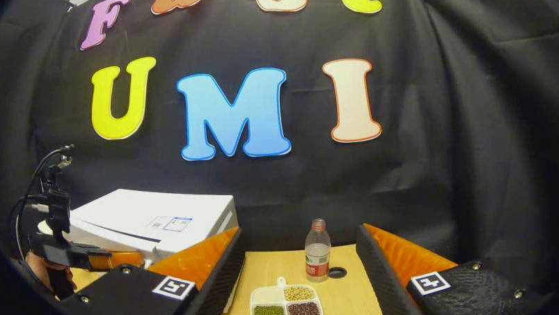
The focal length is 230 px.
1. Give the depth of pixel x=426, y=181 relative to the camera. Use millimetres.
around 603 millimetres
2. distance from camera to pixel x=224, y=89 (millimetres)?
around 635 millimetres
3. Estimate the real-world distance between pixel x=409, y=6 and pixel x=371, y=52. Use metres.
around 0.323 metres
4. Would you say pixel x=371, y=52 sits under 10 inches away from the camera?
no
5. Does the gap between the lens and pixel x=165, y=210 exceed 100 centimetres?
no
